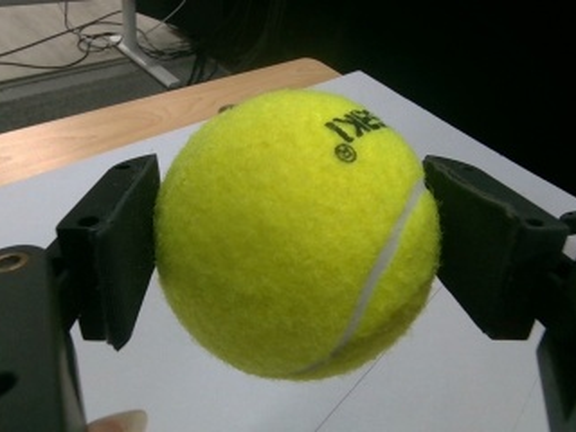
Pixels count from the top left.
Camera-to-spot at (44, 83) range (cm)? Number only.
Answer: 158.3
what depth is the spot at (204, 267) at
In cm, please. Number only.
Answer: 8.3
Distance from camera to the spot at (53, 231) minus distance to the spot at (170, 209): what is it (cm)? Number only.
Answer: 20.1
What is the depth value of the spot at (369, 409) (cm)? Number only.
Answer: 25.6
